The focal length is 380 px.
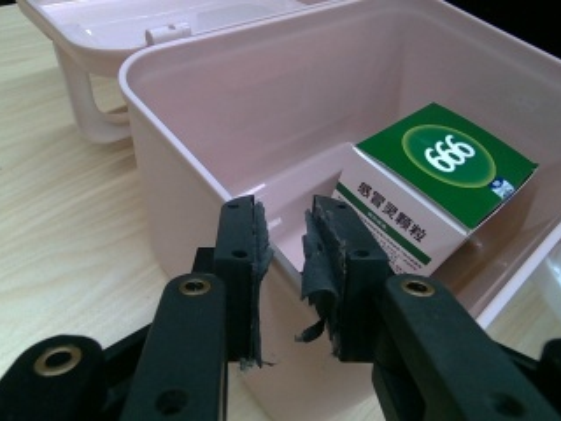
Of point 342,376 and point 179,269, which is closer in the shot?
point 342,376

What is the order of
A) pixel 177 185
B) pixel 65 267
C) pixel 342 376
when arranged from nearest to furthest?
1. pixel 342 376
2. pixel 177 185
3. pixel 65 267

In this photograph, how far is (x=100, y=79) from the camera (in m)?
0.34

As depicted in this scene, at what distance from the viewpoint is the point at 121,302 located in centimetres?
21.6

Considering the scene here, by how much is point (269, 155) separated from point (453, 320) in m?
0.22

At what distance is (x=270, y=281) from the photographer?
0.10 meters

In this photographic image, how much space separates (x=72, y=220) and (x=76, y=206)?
0.01 m

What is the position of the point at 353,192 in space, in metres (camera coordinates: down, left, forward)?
(-0.011, -0.043, 0.231)

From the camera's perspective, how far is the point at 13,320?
0.647ft

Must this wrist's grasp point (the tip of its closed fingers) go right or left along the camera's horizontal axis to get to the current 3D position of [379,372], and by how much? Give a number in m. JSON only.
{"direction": "right", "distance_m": 0.018}

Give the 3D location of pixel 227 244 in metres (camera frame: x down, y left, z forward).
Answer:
(0.007, 0.011, 0.078)

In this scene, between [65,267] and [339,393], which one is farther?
[65,267]

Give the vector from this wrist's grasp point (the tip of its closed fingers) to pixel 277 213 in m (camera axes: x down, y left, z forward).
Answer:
(-0.006, 0.003, 0.157)

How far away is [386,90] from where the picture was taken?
293 millimetres

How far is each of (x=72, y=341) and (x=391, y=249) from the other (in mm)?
196

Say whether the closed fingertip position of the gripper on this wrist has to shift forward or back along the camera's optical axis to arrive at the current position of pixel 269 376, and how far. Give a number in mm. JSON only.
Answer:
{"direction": "forward", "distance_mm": 47}

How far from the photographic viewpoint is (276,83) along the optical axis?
224 millimetres

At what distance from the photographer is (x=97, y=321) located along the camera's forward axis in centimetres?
20.6

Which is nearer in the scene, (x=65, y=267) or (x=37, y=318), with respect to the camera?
(x=37, y=318)

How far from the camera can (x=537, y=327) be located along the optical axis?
0.26 m

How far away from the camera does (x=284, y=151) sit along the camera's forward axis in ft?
0.91

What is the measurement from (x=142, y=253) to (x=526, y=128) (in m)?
0.25

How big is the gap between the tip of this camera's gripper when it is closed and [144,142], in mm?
77

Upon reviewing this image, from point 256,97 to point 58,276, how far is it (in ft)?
0.52

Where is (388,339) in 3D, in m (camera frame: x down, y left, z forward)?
(0.024, -0.020, 0.073)

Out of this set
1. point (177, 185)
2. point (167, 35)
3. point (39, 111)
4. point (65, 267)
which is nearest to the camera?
point (177, 185)

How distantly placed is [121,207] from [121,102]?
0.12 meters
